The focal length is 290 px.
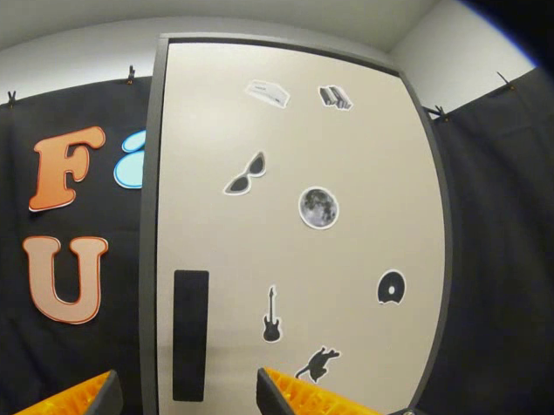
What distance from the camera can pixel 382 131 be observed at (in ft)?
1.120

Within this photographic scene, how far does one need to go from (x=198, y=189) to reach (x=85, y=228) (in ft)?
2.034

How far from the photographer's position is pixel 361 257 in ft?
0.956

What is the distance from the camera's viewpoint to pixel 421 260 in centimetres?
31.3

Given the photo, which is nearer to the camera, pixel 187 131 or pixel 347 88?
pixel 187 131

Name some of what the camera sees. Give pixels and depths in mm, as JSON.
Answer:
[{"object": "disc", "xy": [391, 287], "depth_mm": 293}, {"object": "white wall", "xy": [43, 63], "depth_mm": 854}, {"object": "round moon", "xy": [318, 208], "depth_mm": 292}, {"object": "guitar", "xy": [270, 320], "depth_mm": 256}, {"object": "cabinet", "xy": [296, 279], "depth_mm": 270}]

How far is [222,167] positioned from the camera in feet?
0.924

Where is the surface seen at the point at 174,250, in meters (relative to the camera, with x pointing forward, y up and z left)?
(0.252, -0.046, 0.095)

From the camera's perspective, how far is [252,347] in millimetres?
247

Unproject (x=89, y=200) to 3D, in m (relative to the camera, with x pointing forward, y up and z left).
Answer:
(0.703, 0.044, 0.534)

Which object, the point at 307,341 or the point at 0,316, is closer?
the point at 307,341

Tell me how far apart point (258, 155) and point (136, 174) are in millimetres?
594

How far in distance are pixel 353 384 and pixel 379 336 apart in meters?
0.069

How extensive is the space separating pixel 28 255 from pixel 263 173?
0.822 m

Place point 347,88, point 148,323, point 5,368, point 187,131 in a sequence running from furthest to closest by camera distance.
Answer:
point 5,368
point 347,88
point 187,131
point 148,323

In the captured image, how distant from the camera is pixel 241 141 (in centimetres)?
29.4

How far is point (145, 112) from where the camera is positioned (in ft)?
2.684

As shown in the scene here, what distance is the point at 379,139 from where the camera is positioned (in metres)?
0.336
